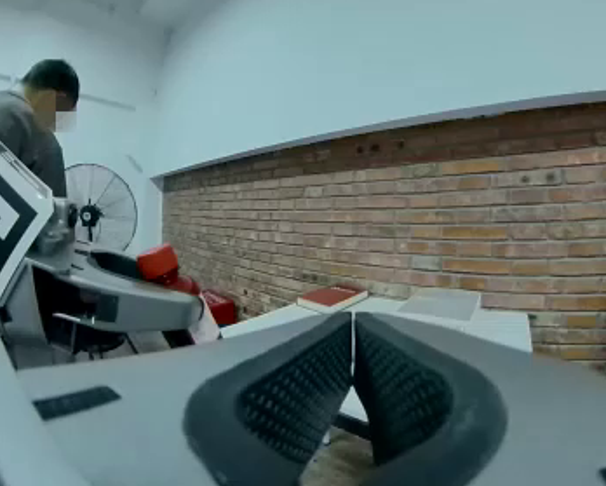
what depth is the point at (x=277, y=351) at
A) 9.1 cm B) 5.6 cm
A
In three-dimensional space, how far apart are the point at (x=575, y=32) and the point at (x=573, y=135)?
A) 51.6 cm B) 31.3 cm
B
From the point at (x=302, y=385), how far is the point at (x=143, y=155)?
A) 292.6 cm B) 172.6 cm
A
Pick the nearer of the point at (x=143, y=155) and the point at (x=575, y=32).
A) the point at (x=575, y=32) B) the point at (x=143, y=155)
A
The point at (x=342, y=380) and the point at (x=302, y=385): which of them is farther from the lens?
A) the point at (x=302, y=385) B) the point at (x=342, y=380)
B
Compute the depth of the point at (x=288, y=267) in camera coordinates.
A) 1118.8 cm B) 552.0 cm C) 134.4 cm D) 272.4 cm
C
